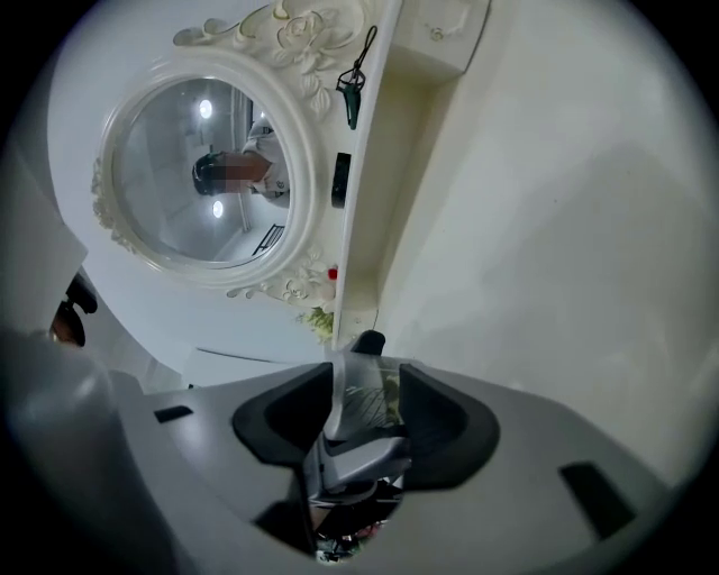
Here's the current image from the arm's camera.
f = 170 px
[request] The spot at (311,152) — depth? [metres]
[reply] roughly 0.210 metres
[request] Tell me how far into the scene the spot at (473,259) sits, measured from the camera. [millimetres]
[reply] roughly 114 millimetres
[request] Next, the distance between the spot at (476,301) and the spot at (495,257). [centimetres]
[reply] roughly 3.4 centimetres
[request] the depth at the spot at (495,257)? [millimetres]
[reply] roughly 94 millimetres
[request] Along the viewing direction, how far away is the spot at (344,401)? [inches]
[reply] roughly 3.4 inches
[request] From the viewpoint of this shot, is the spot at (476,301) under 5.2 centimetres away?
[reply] no
